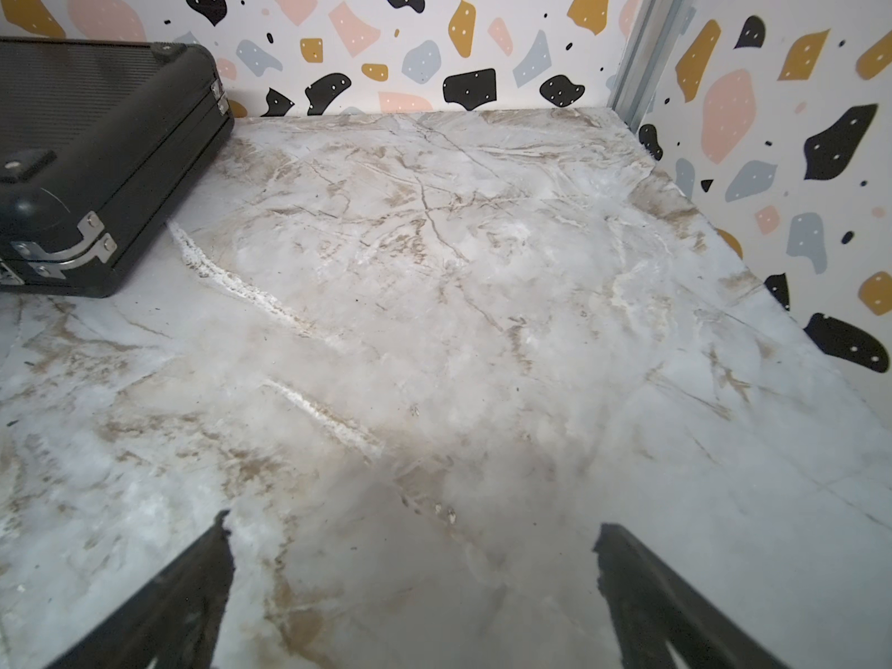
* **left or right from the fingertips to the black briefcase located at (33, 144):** Left
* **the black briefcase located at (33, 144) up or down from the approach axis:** Up
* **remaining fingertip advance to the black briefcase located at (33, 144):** 16 cm
